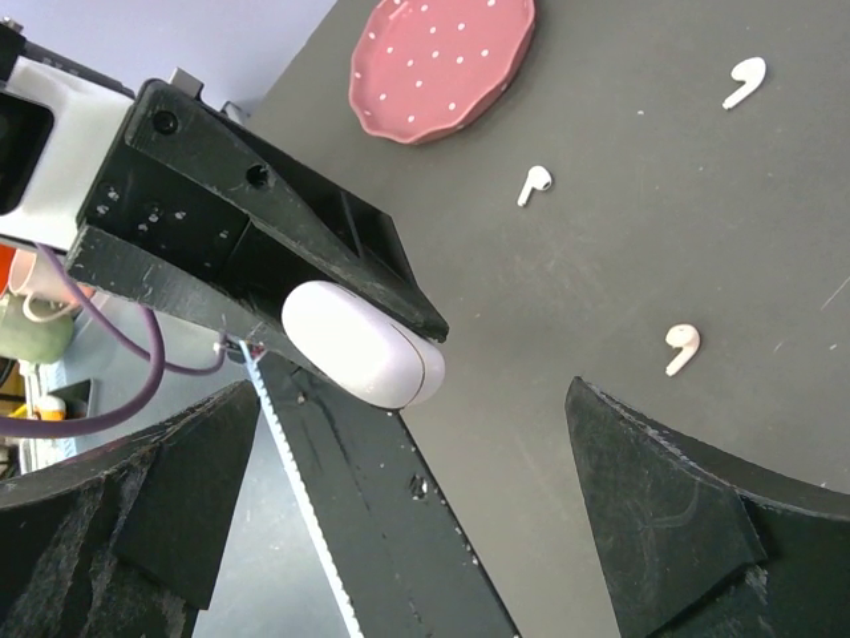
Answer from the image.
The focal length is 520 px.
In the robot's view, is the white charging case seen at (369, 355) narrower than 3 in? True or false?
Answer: True.
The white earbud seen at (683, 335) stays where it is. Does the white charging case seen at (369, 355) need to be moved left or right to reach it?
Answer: Right.
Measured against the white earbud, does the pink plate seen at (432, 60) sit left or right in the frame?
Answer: Left.
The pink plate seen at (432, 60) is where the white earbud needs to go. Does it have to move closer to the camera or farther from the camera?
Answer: Farther.
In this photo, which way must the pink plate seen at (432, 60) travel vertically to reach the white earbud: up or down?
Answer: Down.
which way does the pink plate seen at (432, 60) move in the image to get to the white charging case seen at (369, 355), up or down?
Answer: Down.
